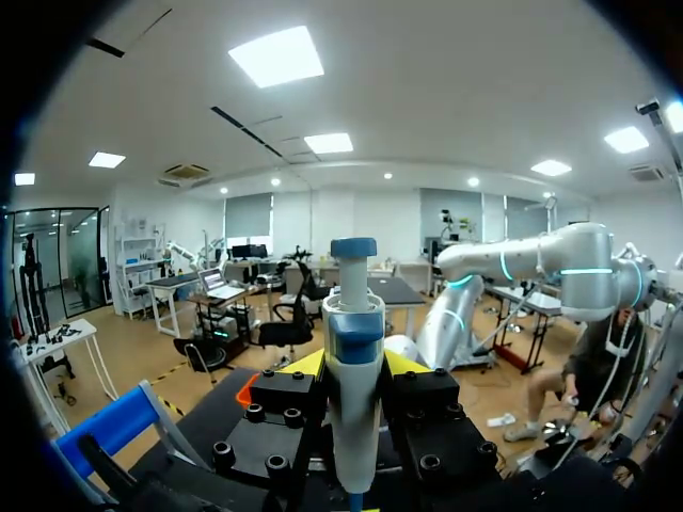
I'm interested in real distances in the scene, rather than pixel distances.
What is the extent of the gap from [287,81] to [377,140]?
1667mm

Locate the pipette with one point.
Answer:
(352,353)

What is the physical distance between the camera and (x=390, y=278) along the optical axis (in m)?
2.852

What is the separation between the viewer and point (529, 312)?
10.750ft

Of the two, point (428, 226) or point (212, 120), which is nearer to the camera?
point (212, 120)

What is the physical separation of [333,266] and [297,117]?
259.5 centimetres

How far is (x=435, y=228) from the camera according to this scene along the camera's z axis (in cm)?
511.2

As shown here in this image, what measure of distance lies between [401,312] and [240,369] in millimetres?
3350

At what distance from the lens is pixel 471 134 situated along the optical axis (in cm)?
225.5

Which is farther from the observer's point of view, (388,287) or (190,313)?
(190,313)

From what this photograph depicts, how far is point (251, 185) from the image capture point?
14.300ft

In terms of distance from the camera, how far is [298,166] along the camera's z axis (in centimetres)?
363.8

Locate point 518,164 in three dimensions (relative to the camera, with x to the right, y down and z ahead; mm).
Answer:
(2814, -1754, 2819)

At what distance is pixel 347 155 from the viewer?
336.9 centimetres

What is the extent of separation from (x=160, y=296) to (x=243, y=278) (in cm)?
240.6

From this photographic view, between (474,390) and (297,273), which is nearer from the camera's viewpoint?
(474,390)

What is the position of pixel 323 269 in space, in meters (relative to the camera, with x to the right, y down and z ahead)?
(-0.508, 0.035, 3.921)

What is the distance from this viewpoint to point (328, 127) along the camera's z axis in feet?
7.807
